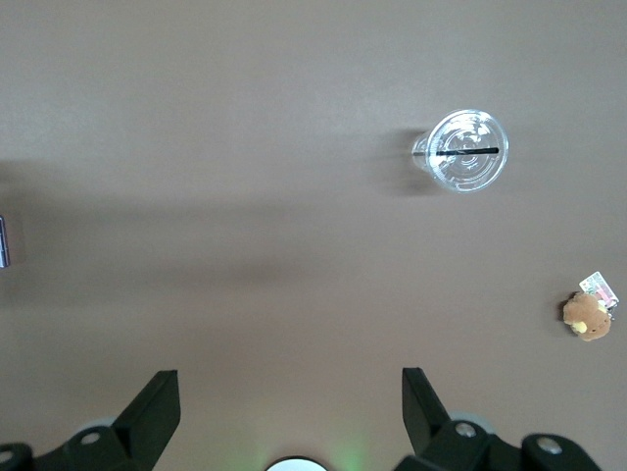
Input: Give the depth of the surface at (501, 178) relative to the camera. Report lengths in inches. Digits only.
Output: 23.3
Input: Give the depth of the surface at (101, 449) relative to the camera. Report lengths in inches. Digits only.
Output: 3.9
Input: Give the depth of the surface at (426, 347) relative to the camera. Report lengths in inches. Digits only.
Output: 26.0
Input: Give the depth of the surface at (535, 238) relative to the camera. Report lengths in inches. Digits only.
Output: 24.2
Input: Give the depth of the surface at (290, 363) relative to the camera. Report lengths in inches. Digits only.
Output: 26.3
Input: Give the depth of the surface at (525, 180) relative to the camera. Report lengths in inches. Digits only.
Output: 23.4
